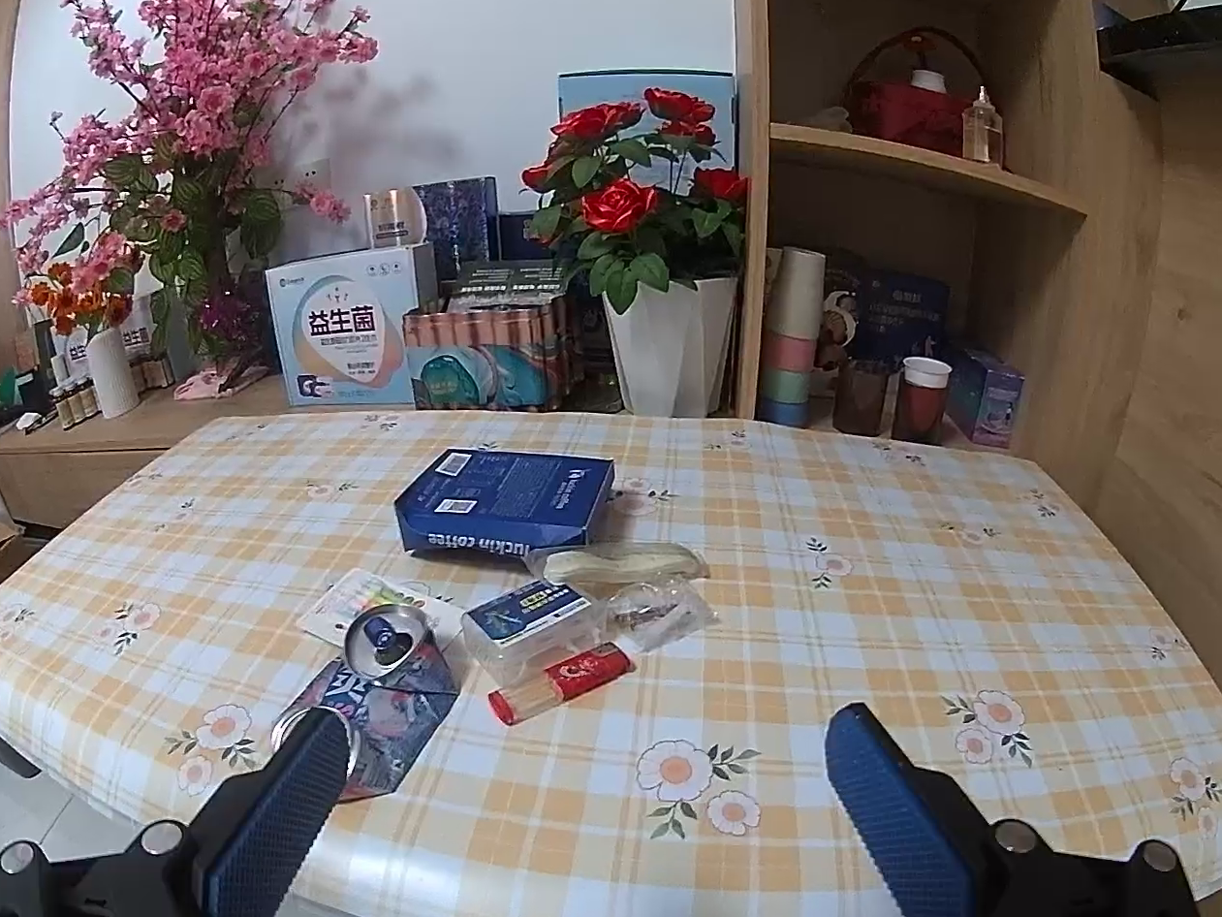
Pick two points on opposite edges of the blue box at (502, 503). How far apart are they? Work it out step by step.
Actual span ≈ 15.9 cm
Endpoints: (397, 499), (603, 507)
Span in pixels = √((603 - 397)² + (507 - 499)²) = 206 px
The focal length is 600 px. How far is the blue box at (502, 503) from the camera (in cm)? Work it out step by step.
Distance = focal length × actual span / span in pixels = 600 × 15.9 / 206 = 46.3 cm
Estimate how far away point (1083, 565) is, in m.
0.43
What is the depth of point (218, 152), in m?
0.75
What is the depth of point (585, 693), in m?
0.34
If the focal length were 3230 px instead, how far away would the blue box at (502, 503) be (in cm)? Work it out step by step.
Distance = focal length × actual span / span in pixels = 3230 × 15.9 / 206 = 249.3 cm
